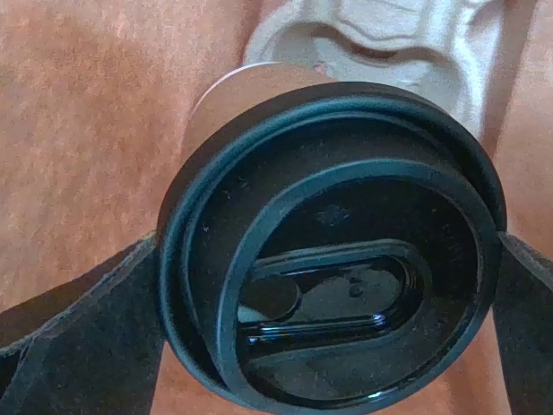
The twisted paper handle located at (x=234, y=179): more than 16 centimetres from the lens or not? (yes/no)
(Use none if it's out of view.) none
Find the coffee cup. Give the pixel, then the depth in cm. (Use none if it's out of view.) (x=333, y=254), 12.1 centimetres
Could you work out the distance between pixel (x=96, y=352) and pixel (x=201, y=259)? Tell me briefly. 2.9 centimetres or so.
